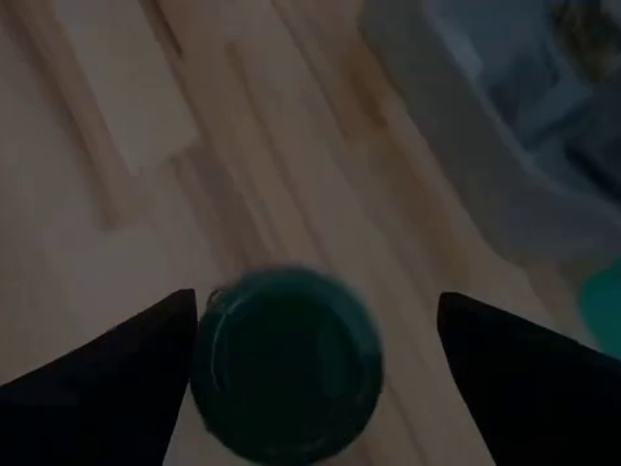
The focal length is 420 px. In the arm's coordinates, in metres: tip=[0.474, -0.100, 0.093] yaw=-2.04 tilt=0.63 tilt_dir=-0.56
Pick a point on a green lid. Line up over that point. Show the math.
Green lid: pixel (286, 382)
Going straight down, the gripper lands at: (326, 306)
Offset right in the image ~ -0.011 m
Offset up in the image ~ -0.018 m
Image right, in the arm's axes = (cos(yaw), sin(yaw)) = (cos(-2.04), sin(-2.04)) = (-0.452, -0.892)
Image up, in the arm's axes = (-sin(yaw), cos(yaw)) = (0.892, -0.452)
Move = offset right * image right + offset up * image up = -0.011 * (-0.452, -0.892) + (-0.018) * (0.892, -0.452) = (-0.011, 0.018) m
Target = tip + move = (0.474, -0.100) + (-0.011, 0.018) = (0.463, -0.082) m
Length of the move = sqrt((-0.011)**2 + 0.018**2) = 0.021 m
Lined up to begin with (within 0.02 m)? 0.021 >= 0.02, so no
